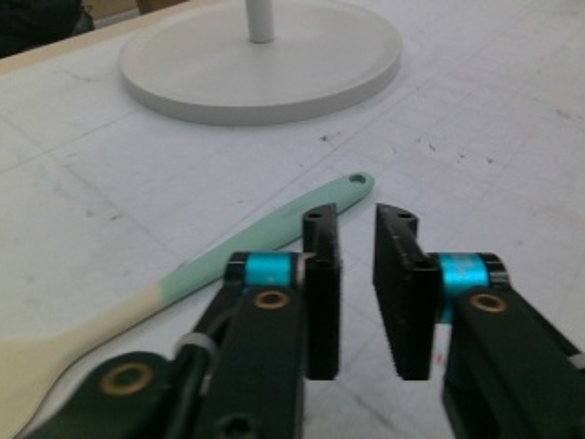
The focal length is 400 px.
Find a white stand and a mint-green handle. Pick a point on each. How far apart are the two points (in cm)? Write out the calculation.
White stand: at (214, 75), depth ~ 25.7 cm
Mint-green handle: at (276, 229), depth ~ 17.0 cm
Gap across the image ~ 11.0 cm
Depth gap = 25.7 - 17.0 = 8.7 cm
Distance = sqrt(gap across the image**2 + depth gap**2) = sqrt(11.0**2 + 8.7**2) = 14.0 cm
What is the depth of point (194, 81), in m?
0.25
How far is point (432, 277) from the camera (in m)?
0.08
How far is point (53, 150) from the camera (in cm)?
21.9
